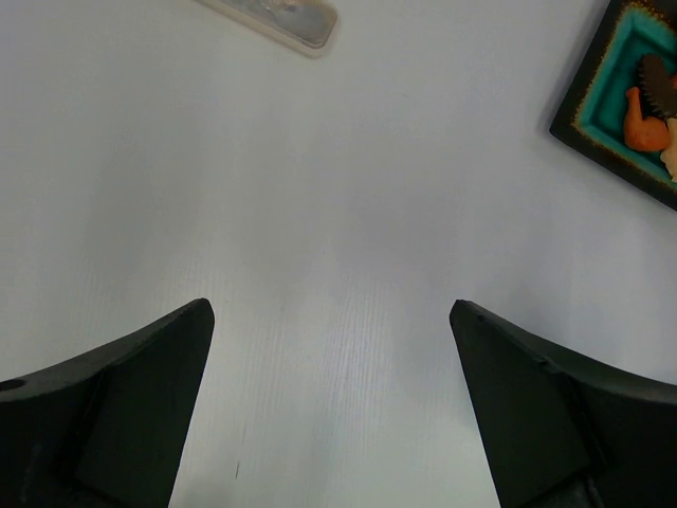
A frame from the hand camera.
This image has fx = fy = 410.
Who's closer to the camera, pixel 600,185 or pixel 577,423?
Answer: pixel 577,423
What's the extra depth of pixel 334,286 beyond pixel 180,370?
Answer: 28.4 cm
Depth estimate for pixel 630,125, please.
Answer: 42.9 cm
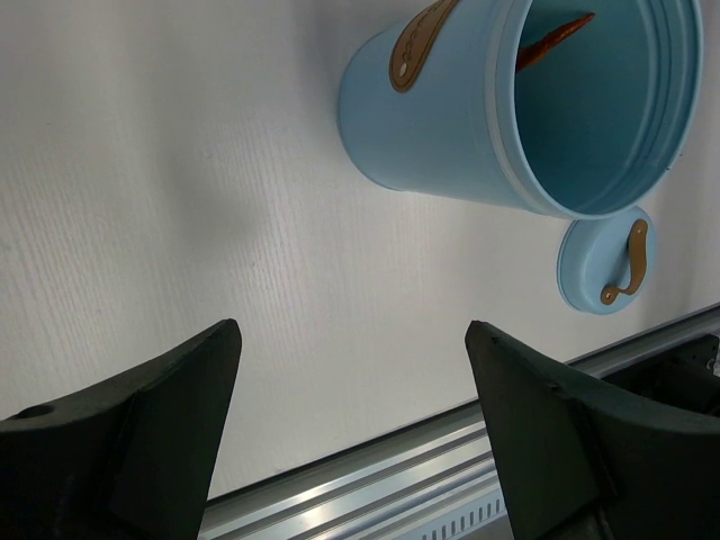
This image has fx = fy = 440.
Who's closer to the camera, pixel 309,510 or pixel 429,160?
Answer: pixel 429,160
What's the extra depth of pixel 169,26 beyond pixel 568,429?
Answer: 14.7 cm
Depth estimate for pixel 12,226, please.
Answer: 22.1 cm
